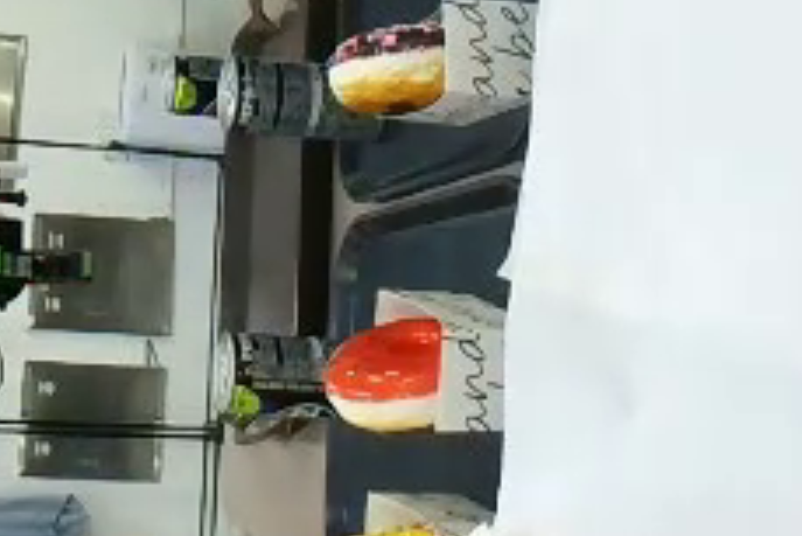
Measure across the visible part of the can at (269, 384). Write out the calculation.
Physical span ≈ 8.1 cm
Endpoints: (269, 334), (269, 432)
Span in the image = 432 − 334 = 98 px
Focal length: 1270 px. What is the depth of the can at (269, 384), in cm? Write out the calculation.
Distance = focal length × physical span / span in the image = 1270 × 8.1 / 98 = 105.0 cm
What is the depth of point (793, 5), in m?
0.401
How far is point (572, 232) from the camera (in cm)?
49.9
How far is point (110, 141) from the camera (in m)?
4.806
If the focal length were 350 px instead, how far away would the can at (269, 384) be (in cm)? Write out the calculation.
Distance = focal length × physical span / span in the image = 350 × 8.1 / 98 = 28.9 cm
